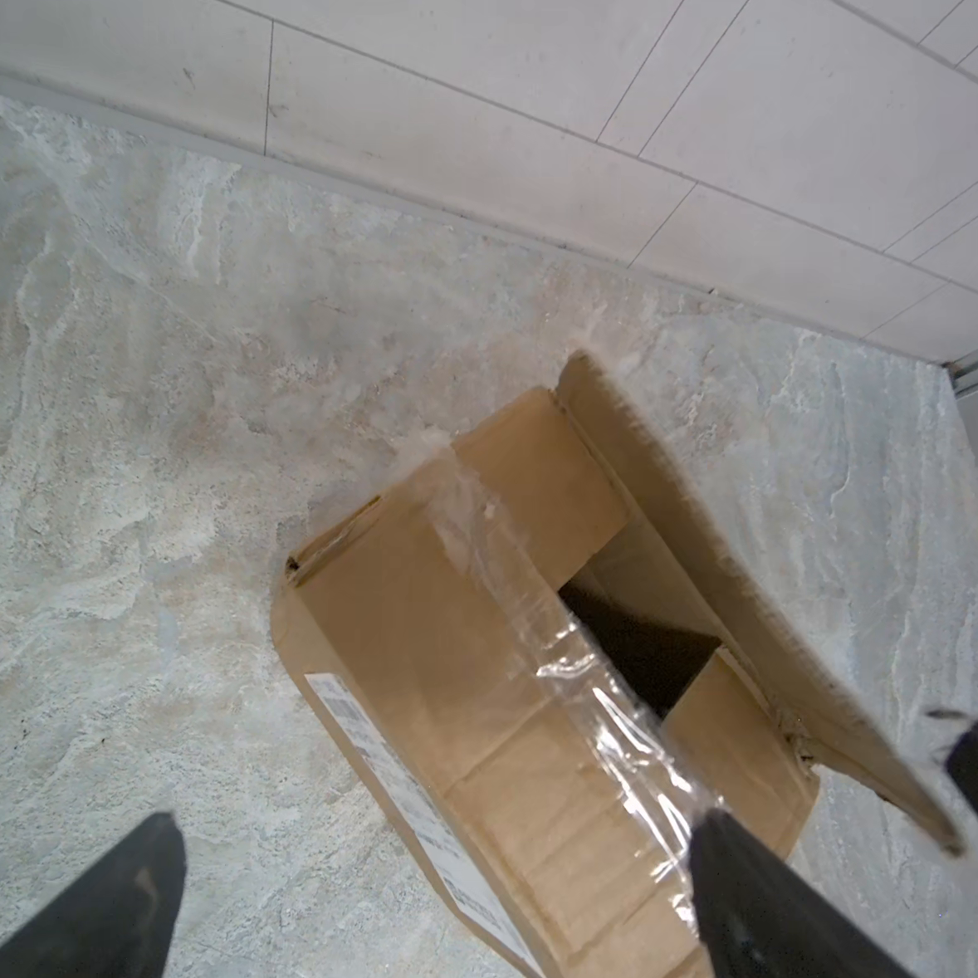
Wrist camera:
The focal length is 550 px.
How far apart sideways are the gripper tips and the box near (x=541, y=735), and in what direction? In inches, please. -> right: 1.4
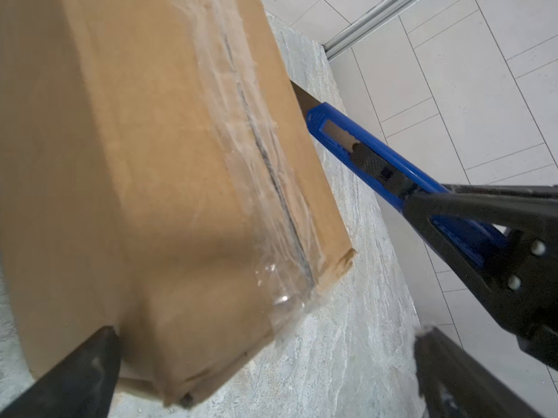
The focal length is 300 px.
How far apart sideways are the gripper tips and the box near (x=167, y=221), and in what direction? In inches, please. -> left: 1.1
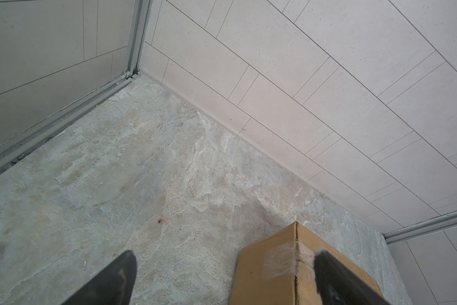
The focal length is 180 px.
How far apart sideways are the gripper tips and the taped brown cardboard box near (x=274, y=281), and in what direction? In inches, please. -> right: 2.9
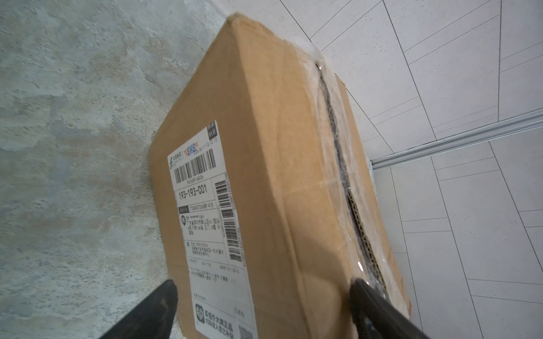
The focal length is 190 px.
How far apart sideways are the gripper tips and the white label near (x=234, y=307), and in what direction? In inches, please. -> left: 0.5
